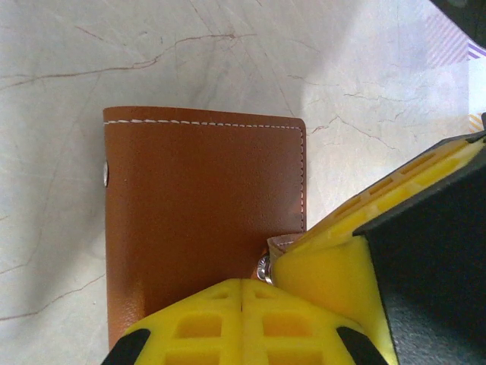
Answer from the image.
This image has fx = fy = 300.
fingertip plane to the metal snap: 1.0 centimeters
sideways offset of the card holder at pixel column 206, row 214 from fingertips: 1.0 centimeters to the left
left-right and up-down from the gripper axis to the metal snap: 0.8 centimeters to the right, then 0.3 centimeters up
